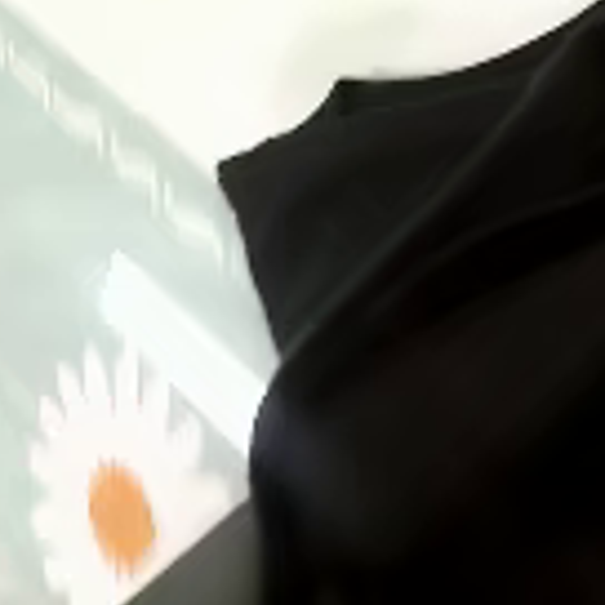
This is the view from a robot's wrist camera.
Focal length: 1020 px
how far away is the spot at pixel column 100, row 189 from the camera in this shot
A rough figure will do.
~39 cm

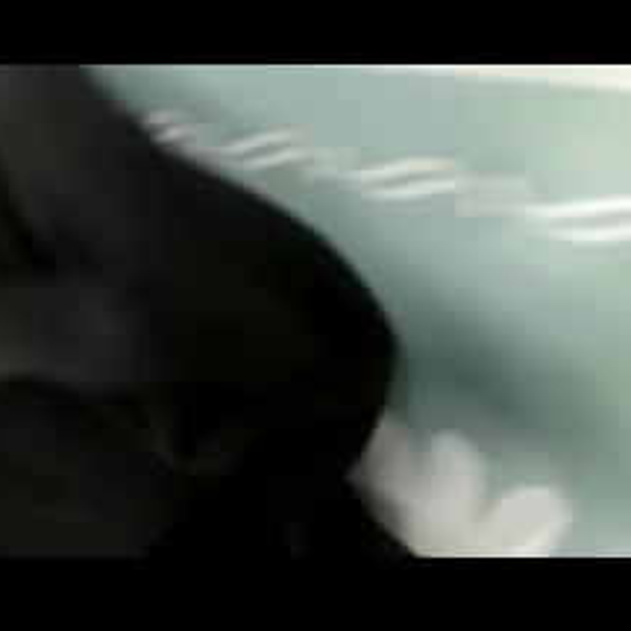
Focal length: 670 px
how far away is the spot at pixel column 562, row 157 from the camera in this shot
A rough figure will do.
~11 cm

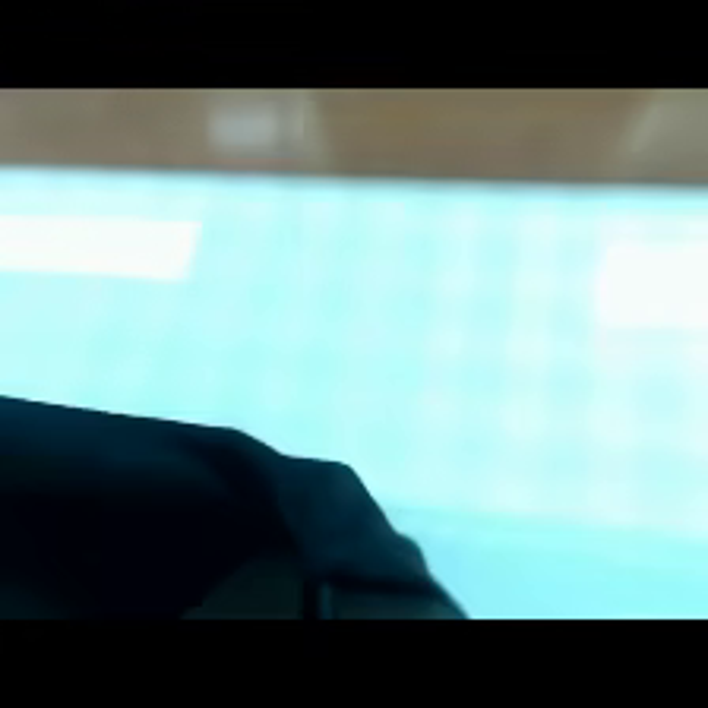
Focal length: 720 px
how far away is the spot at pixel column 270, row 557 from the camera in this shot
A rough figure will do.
~16 cm

